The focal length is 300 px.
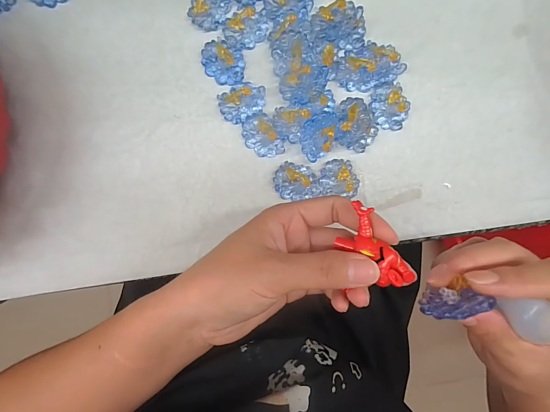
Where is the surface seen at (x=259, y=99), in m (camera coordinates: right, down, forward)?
(-0.012, -0.086, 0.239)

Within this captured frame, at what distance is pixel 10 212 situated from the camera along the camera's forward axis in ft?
0.763

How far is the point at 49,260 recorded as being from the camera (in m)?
0.235

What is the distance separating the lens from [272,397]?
202mm

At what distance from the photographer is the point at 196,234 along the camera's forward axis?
23.9 cm

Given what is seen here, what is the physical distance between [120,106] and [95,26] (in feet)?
0.213

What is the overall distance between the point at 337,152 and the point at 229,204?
0.098m

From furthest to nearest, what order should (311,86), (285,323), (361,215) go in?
(285,323), (311,86), (361,215)

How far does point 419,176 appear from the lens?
247mm

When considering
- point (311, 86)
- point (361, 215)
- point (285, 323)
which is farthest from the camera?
point (285, 323)

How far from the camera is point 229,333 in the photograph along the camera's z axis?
170mm

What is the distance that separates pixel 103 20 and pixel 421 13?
0.257 metres

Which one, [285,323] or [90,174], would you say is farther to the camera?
[285,323]

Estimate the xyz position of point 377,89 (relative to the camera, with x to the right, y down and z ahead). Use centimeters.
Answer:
(8.3, -9.5, 24.1)

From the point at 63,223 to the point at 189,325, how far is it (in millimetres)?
150

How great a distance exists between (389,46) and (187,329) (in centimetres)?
25.3

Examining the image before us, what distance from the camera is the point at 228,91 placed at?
236mm

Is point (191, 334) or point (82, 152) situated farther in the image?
point (82, 152)

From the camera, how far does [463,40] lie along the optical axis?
0.245m

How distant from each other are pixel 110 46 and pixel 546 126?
36.2 centimetres

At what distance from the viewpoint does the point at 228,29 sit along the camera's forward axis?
0.233 meters

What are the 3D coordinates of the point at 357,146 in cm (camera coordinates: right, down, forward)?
(6.7, -4.8, 24.1)

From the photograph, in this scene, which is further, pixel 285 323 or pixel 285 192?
pixel 285 323
